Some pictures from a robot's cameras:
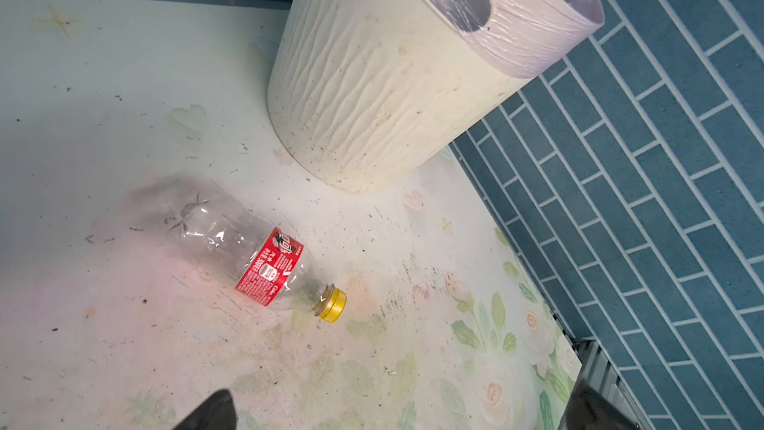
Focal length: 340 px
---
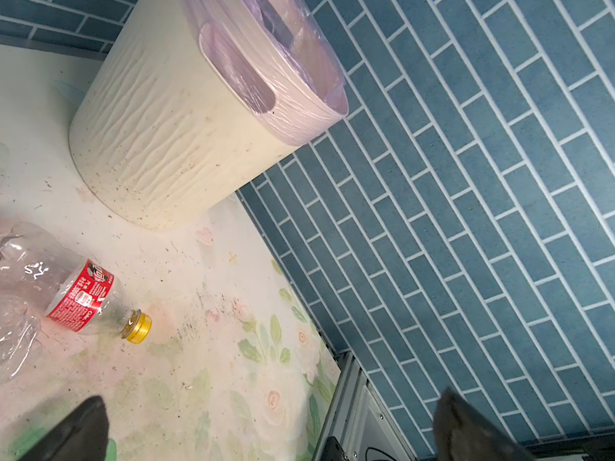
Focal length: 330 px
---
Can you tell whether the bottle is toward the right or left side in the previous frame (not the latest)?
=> left
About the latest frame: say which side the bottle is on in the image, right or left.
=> left
